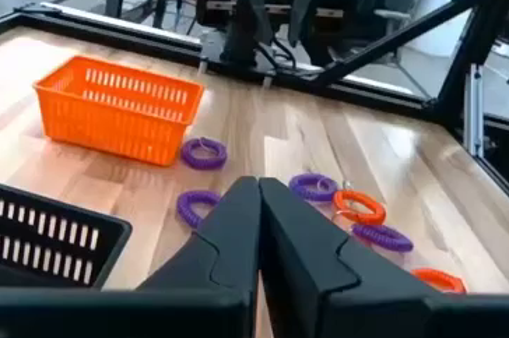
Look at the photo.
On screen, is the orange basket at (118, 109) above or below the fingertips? Above.
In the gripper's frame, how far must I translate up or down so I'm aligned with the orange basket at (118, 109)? Down: 3.0 in.
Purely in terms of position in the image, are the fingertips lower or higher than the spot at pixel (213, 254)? Higher.
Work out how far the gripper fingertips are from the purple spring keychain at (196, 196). 11.9 in.
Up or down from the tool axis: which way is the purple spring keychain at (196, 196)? Down.
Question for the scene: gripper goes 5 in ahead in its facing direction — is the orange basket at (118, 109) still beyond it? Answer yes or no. Yes.
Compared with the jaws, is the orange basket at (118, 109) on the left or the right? Left.
